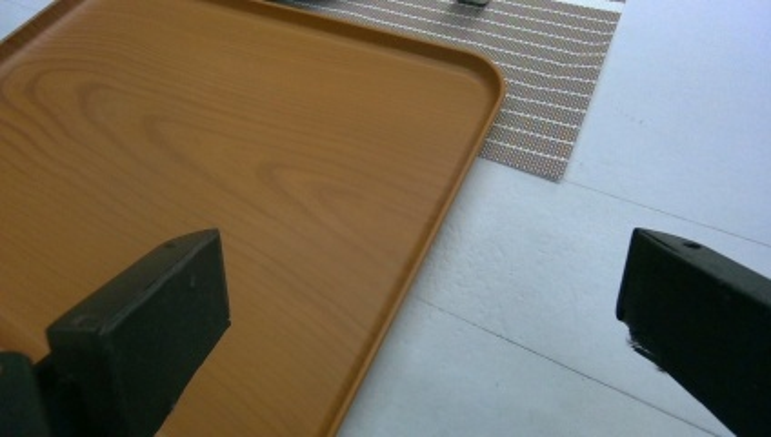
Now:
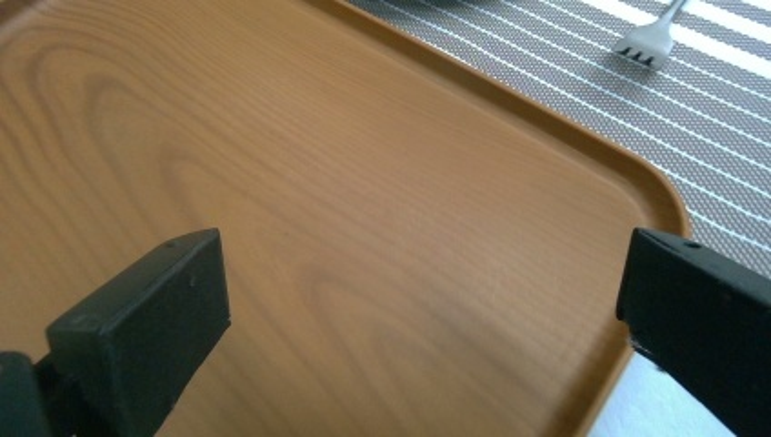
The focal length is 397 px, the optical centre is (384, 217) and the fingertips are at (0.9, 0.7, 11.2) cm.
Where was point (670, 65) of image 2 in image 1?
[492, 4]
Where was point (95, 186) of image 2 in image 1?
[98, 150]
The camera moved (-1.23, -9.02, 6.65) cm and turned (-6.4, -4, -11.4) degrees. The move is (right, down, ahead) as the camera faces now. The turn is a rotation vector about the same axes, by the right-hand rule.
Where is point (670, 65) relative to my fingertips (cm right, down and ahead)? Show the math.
Match in image 1: (492, 4)
Lens distortion: small
With the camera's turn undone = (492, 4) rotated by (6.4, 4, 11.4) degrees = (580, -32)
Shift in y = -32 - 65 = -97 px
Pixels from centre = -32 - 217 = -249 px
Depth = (focal length * move down - pixels from centre * move ahead) / shift = (397 * (-9.02) - (-249) * 6.65) / (-97) = (-3580.94 - (-1655.85)) / (-97) = -1925.09 / (-97) = 19.8 cm
Right of the camera ≈ 14.4 cm
Down from the camera ≈ -7.7 cm
From the fingertips = (right, down, depth) - fingertips = (14.4, -7.7, 19.8) - (0.9, 0.7, 11.2) = (13.5, -8.4, 8.6) cm
Between the fingers? no
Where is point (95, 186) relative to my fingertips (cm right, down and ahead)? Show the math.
Match in image 1: (98, 150)
Lens distortion: small
With the camera's turn undone = (98, 150) rotated by (6.4, 4, 11.4) degrees = (152, 55)
Shift in y = 55 - 186 = -131 px
Pixels from centre = 55 - 217 = -162 px
Depth = (focal length * move down - pixels from centre * move ahead) / shift = (397 * (-9.02) - (-162) * 6.65) / (-131) = (-3580.94 - (-1077.3)) / (-131) = -2503.64 / (-131) = 19.1 cm
Right of the camera ≈ -14.1 cm
Down from the camera ≈ -1.5 cm
From the fingertips = (right, down, depth) - fingertips = (-14.1, -1.5, 19.1) - (0.9, 0.7, 11.2) = (-15.0, -2.2, 7.9) cm
Between the fingers? no
